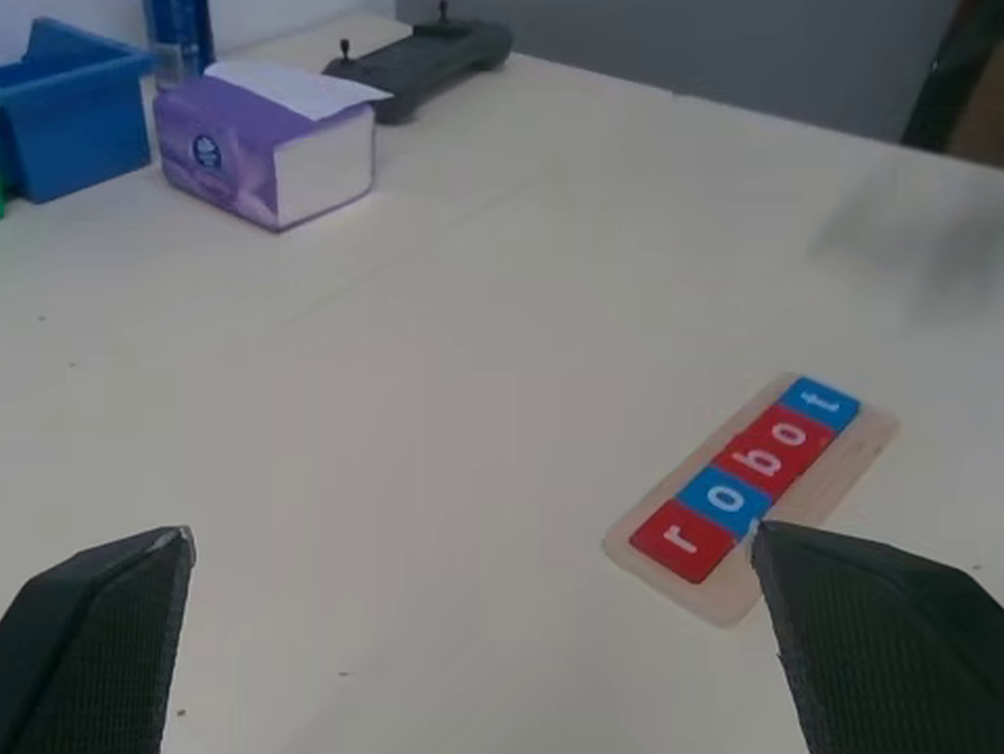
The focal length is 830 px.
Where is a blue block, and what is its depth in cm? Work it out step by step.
Location: (806, 397)
Opposite edges: (789, 386), (852, 419)
Apparent size = sqrt((852 - 789)^2 + (419 - 386)^2) = 71 px
Real size: about 3.6 cm
Depth = focal length * real size / apparent size = 830 * 3.6 / 71 = 42.1 cm
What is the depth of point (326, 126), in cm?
57.0
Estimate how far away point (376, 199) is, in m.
0.620
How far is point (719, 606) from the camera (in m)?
0.341
